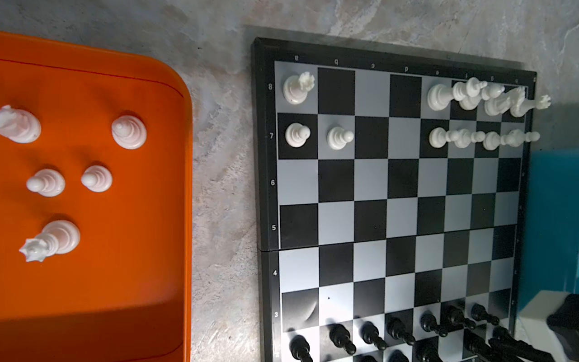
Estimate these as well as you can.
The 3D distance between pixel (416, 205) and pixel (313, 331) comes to 135 mm.
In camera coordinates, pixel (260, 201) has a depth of 226 mm.
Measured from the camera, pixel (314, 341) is 241 mm away.
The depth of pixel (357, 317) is 252 mm.
